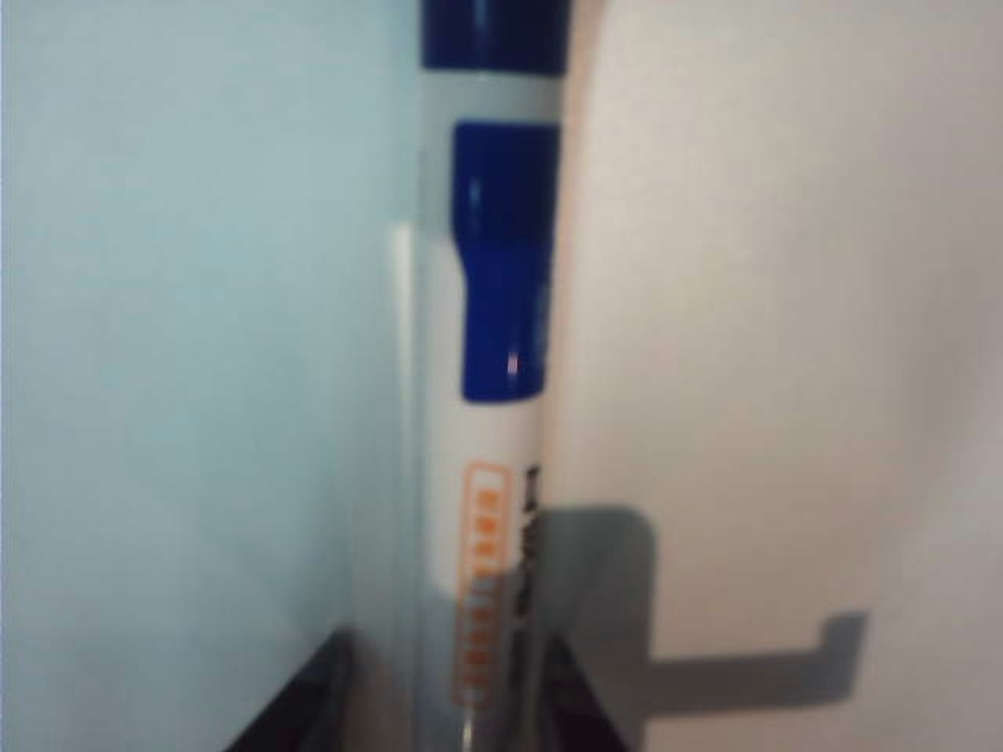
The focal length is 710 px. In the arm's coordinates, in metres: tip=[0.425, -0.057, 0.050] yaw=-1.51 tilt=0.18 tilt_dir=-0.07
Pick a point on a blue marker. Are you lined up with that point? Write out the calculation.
Blue marker: at (494, 394)
Going straight down, the gripper lands at: (445, 662)
Gap right in the picture ~ 0.005 m
Gap up in the picture ~ 0.040 m
Picture right, in the arm's axes = (cos(yaw), sin(yaw)) = (cos(-1.51), sin(-1.51)) = (0.061, -0.998)
Picture up, in the arm's axes = (-sin(yaw), cos(yaw)) = (0.998, 0.061)
Move = gap right * picture right + gap up * picture up = 0.005 * (0.061, -0.998) + 0.040 * (0.998, 0.061) = (0.040, -0.003) m
Goal = tip + move = (0.425, -0.057) + (0.040, -0.003) = (0.465, -0.060) m
Length of the move = sqrt(0.040**2 + (-0.003)**2) = 0.040 m
Lined up (within 0.02 m)? 0.040 >= 0.02, so no
